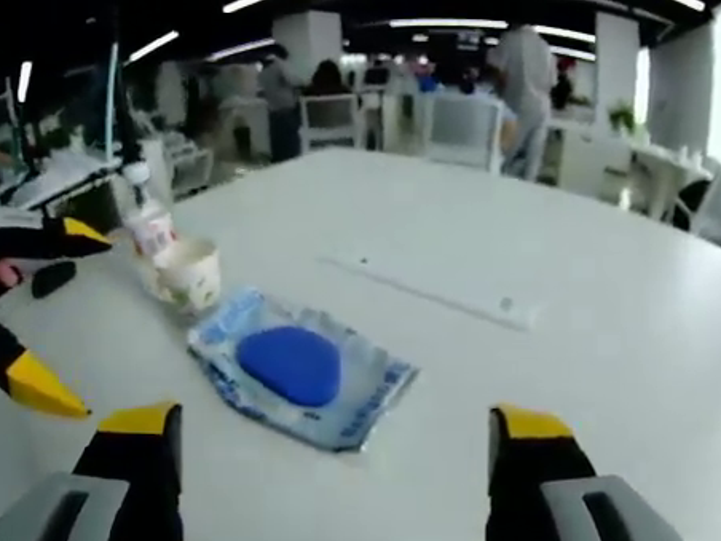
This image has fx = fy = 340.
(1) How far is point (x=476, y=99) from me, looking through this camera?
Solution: 1.58 m.
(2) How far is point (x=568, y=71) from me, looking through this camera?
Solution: 3.83 m.
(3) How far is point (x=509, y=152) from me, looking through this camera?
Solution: 2.30 m.
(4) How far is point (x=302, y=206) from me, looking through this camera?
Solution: 0.64 m.
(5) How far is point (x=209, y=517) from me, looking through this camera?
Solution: 0.17 m.
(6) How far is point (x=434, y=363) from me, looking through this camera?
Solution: 0.31 m.
